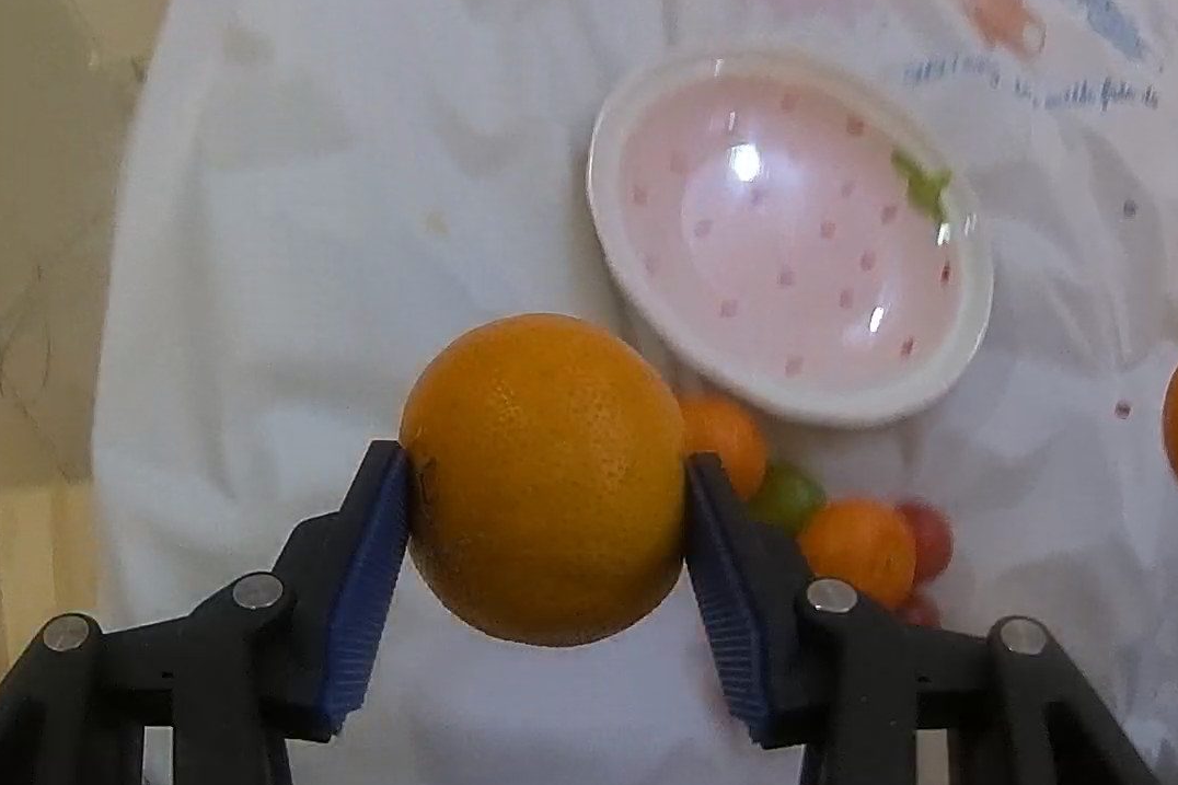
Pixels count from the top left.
Would someone be mistaken to describe the large orange mandarin @ 541,434 as smaller than the pink plate @ 760,217?

no

If the large orange mandarin @ 541,434 rested centered on top of the pink plate @ 760,217, would it hide the pink plate @ 760,217 from a camera looking straight down?

no

